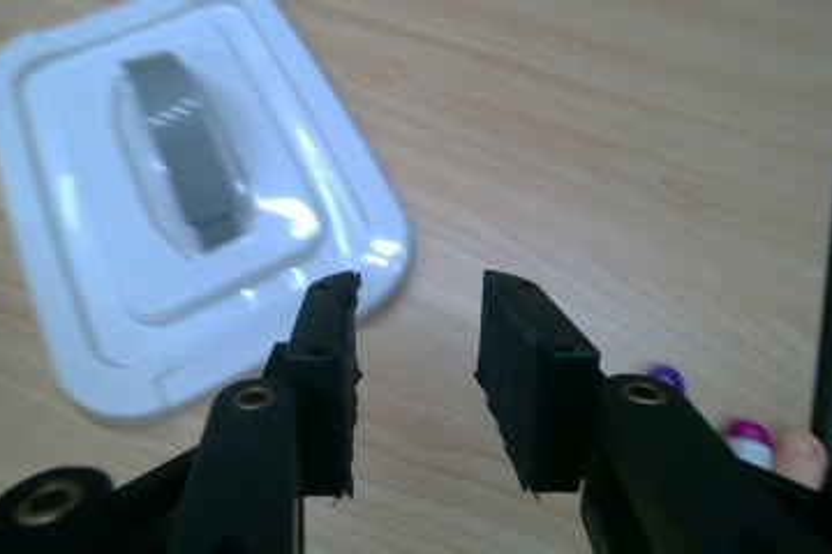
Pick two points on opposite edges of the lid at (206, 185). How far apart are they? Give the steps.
Real span ≈ 16.9 cm
Opposite edges: (19, 248), (357, 135)
Span in the image = √((357 - 19)² + (248 - 135)²) = 356 px
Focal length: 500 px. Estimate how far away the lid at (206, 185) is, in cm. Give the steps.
Depth = focal length × real span / span in the image = 500 × 16.9 / 356 = 23.7 cm
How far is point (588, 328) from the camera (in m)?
0.225
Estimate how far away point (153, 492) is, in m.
0.063
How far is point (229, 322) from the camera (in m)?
0.222
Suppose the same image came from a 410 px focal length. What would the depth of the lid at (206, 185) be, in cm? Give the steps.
Depth = focal length × real span / span in the image = 410 × 16.9 / 356 = 19.5 cm
